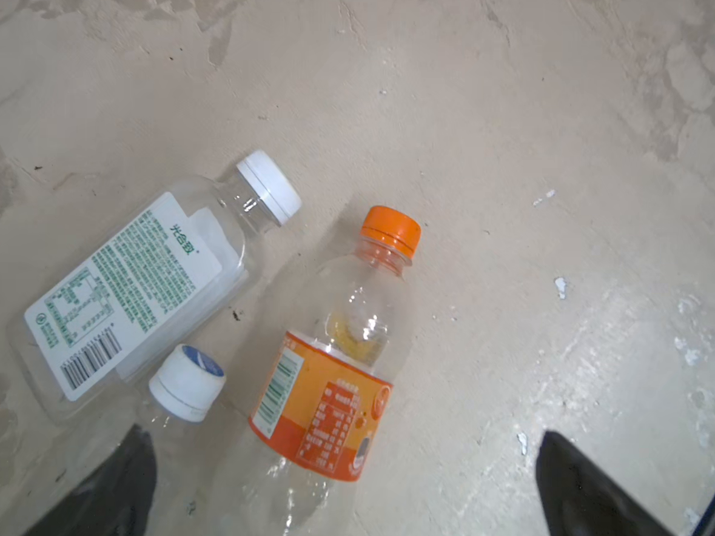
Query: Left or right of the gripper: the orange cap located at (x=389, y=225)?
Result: Right
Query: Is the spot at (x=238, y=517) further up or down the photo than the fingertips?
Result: Down
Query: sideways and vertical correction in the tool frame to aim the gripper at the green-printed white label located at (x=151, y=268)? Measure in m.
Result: 0.096 metres left and 0.027 metres down
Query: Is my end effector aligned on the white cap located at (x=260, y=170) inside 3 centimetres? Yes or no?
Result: No
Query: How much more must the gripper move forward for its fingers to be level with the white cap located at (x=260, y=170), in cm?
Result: 14.0 centimetres
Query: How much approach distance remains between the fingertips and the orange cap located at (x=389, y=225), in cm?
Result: 11.8 centimetres
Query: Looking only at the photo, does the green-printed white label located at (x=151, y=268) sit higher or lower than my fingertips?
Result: Higher
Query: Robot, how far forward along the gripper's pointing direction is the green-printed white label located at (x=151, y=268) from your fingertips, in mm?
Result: 114 millimetres
